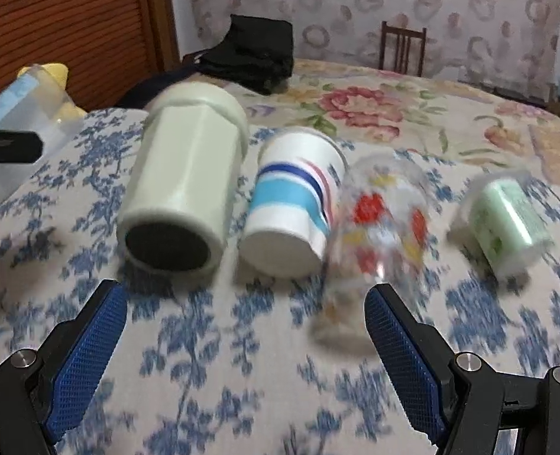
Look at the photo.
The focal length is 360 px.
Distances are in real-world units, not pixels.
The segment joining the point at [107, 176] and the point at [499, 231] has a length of 34.7 cm.
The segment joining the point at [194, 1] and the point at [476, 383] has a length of 238.6 cm.
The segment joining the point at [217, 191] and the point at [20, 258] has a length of 18.5 cm.
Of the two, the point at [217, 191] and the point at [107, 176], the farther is the point at [107, 176].
